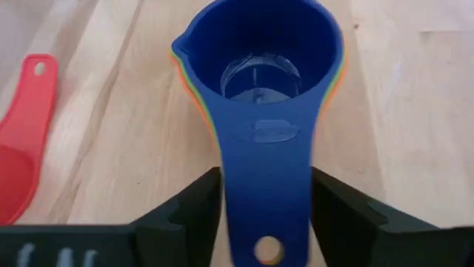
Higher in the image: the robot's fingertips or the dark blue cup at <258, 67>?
The dark blue cup at <258, 67>.
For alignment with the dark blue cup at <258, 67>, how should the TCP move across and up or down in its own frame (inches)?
Right: 0.1 in, up: 1.7 in.
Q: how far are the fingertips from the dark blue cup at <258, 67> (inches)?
2.9 in.
